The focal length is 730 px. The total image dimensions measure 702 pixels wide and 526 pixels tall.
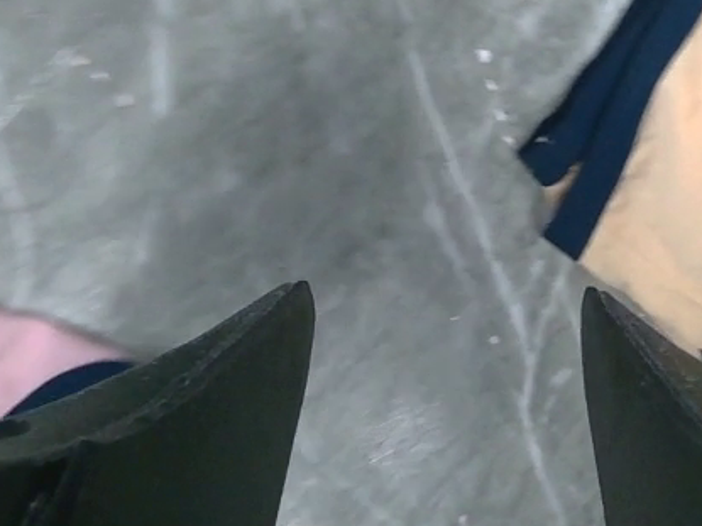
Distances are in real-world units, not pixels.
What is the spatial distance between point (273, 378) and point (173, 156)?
0.119 m

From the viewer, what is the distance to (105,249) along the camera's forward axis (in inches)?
8.85

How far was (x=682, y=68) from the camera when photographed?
9.34 inches

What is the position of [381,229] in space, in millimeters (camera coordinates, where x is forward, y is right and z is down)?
(236, 11, -11)

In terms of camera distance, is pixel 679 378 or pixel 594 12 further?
pixel 594 12

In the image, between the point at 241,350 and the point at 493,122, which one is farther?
the point at 493,122

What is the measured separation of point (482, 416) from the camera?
0.812 ft

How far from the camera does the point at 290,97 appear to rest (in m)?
0.228

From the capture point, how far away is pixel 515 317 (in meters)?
0.246

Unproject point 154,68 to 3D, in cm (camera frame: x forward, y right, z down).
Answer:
(22.2, -5.6, -5.7)

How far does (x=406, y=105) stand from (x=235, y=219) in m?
0.064

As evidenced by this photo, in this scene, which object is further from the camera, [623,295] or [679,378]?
[623,295]

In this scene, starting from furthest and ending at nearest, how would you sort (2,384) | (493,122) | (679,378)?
(493,122), (2,384), (679,378)

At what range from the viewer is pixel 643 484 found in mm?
88

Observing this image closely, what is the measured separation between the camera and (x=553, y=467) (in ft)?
0.833

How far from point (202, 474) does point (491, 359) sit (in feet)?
0.542

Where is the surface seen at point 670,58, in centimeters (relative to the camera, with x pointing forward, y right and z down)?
(23.5, 11.0, -7.1)

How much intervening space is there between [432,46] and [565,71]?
48 mm

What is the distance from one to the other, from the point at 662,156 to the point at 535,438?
0.108 meters

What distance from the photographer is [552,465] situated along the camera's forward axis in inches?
9.98

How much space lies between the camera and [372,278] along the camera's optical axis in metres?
0.237

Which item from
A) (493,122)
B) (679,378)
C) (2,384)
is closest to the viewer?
(679,378)

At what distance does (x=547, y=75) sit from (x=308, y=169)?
87 millimetres
